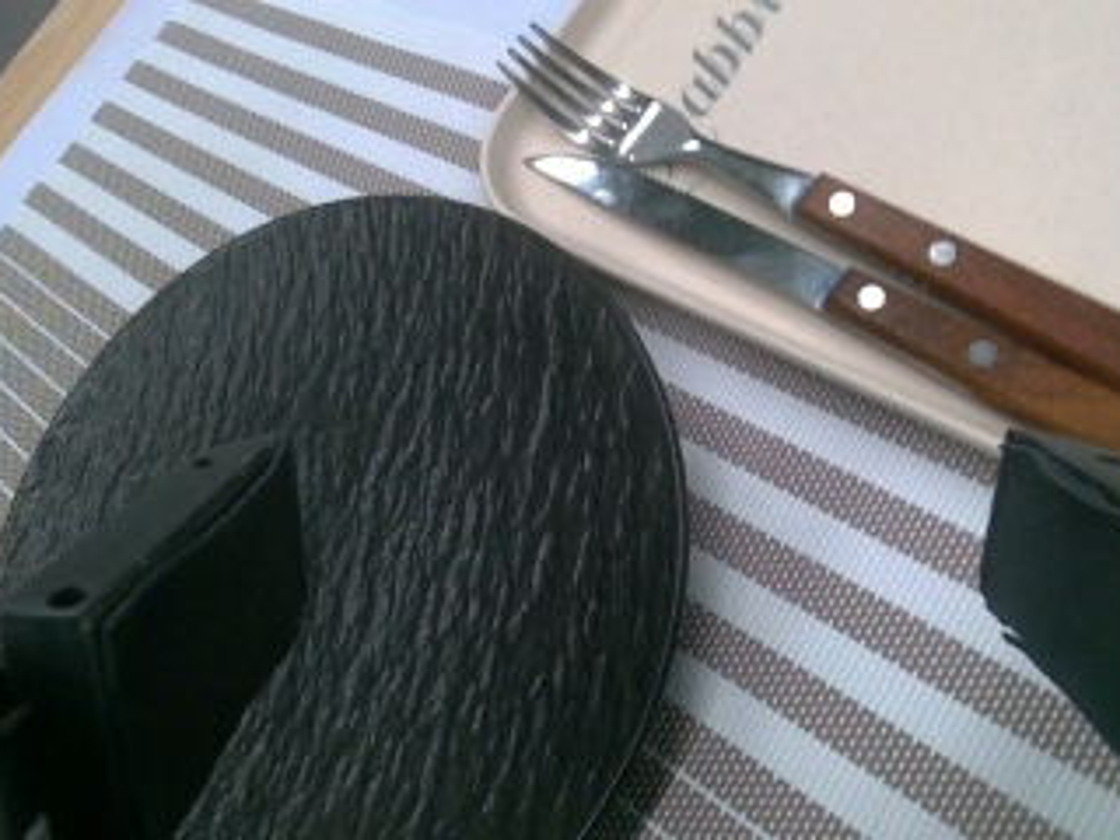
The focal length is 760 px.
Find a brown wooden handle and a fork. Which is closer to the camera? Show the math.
Brown wooden handle: pixel (1062, 323), depth ≈ 16.6 cm
Fork: pixel (628, 127), depth ≈ 23.1 cm
Compare the depths: 16.6 < 23.1
Closer to the camera: brown wooden handle
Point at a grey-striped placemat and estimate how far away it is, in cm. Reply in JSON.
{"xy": [859, 719], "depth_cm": 16.3}
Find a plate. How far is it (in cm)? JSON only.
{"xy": [390, 330], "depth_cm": 22.2}
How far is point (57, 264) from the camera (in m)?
0.30
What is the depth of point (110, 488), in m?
0.23
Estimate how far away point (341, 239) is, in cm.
23.1
